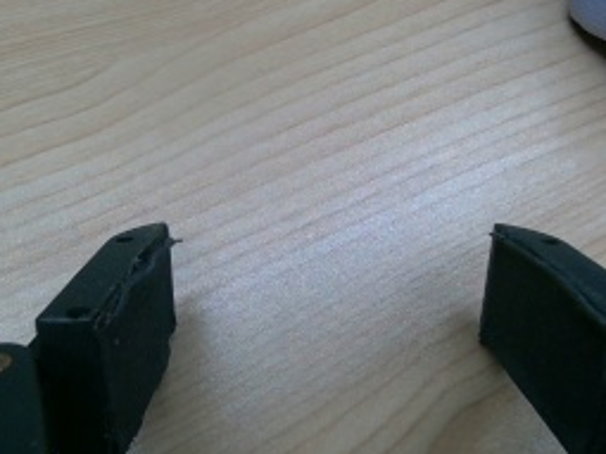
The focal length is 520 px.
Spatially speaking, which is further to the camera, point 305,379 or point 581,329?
point 305,379

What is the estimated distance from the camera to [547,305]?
77 mm

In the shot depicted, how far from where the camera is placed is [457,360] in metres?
0.105

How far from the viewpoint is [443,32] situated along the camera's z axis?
0.508 ft

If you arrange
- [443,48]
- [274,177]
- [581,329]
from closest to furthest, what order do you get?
[581,329]
[274,177]
[443,48]

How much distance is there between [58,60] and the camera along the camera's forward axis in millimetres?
144

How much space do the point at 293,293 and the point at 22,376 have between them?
0.201 feet

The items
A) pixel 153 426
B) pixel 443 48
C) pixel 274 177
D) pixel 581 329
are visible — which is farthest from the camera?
pixel 443 48

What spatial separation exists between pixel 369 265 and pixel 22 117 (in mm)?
99

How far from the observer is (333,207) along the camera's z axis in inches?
4.83

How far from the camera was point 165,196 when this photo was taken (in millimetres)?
123

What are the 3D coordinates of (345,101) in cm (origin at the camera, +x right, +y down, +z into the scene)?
(1.1, -3.4, 14.0)

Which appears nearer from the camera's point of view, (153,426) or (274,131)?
(153,426)

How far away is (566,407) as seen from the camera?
0.241 feet

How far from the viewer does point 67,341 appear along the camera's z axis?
0.062m

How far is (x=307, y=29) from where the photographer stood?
0.504 feet

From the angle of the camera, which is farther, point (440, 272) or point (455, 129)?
point (455, 129)

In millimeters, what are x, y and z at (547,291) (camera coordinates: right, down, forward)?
(36, 9, 77)

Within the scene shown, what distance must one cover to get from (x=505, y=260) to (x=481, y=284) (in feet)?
0.094

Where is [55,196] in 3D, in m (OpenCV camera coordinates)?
(-0.060, -0.007, 0.122)

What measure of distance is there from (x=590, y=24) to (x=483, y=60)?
32 mm

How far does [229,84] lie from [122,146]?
0.034 metres

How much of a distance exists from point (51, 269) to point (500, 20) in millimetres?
144
